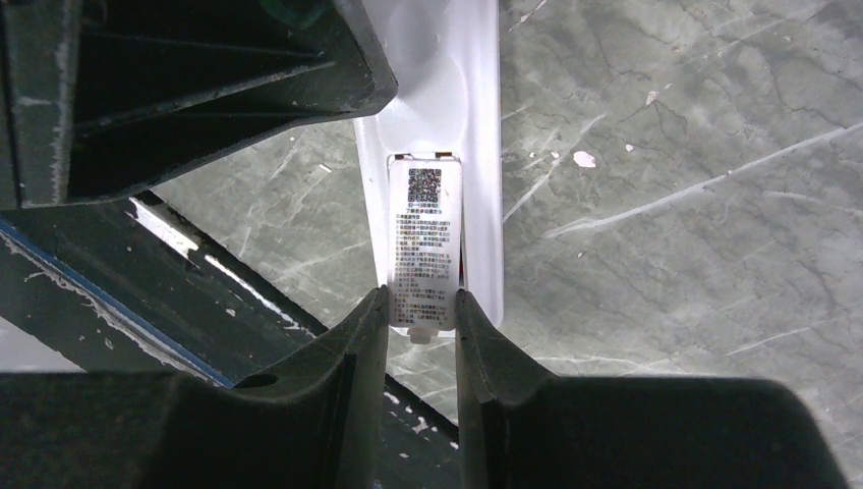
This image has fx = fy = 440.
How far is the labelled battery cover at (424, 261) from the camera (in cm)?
15.1
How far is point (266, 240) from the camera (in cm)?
19.2
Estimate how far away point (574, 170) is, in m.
0.160
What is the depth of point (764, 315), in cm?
17.3
